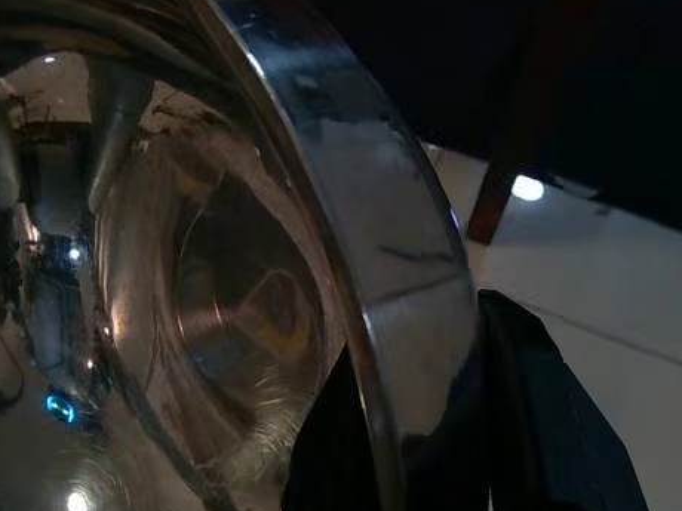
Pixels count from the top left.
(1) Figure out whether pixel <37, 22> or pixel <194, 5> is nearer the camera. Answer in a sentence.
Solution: Pixel <194, 5> is the nearer one.
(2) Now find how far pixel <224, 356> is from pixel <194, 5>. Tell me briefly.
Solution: Around 94 millimeters, point to point.
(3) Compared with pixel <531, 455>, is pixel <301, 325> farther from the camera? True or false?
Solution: True
